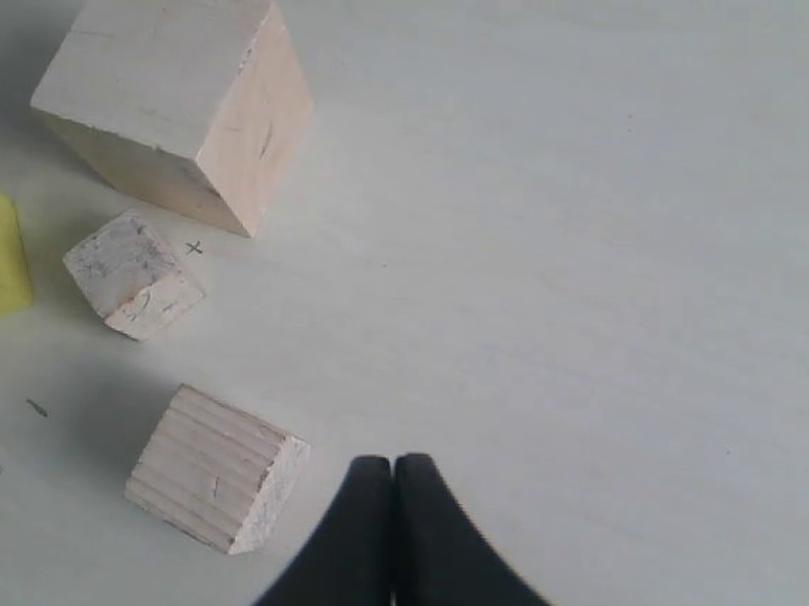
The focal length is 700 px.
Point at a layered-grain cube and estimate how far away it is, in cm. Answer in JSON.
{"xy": [217, 470], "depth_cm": 27.2}
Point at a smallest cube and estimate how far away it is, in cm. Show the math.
Pixel: (135, 274)
Edge pixels: (98, 229), (165, 324)
Size in the image = √((165 − 98)² + (324 − 229)²) = 116 px
Actual size ≈ 5.3 cm
Distance = focal length × actual size ÷ size in the image = 700 × 5.3 ÷ 116 = 32.0 cm
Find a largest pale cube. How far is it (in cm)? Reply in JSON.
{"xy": [175, 107], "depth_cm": 28.0}
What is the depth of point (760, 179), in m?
0.332
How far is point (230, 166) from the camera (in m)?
0.302
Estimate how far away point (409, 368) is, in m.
0.324
